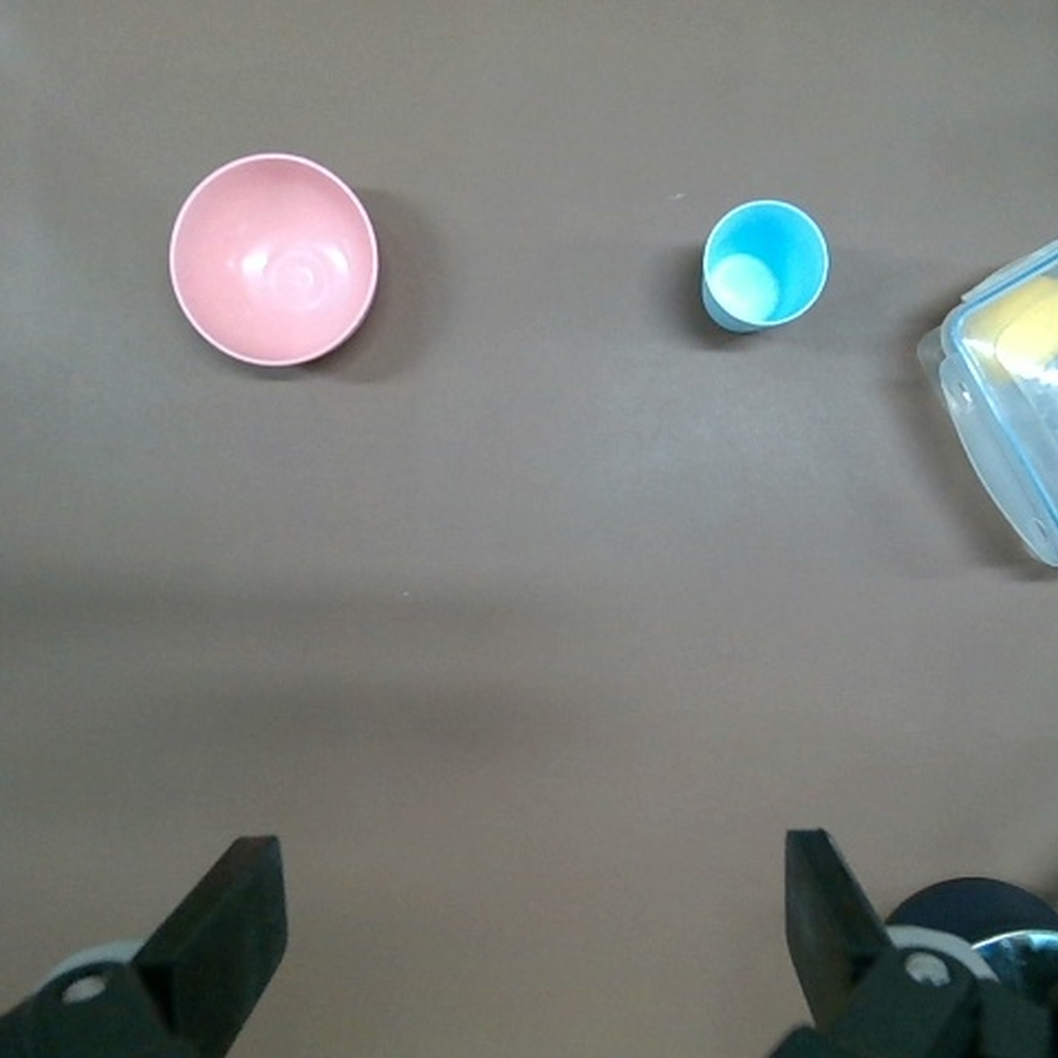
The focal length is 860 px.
What's the minimum gripper opening that fits around the pink bowl at (x=272, y=258) in inches? No need to be exact. Write numbers in words.

Five inches.

Looking at this photo, what's the depth of the pink bowl at (x=272, y=258) in inches? No need to be exact. Write numbers in words.

Twenty-three inches.

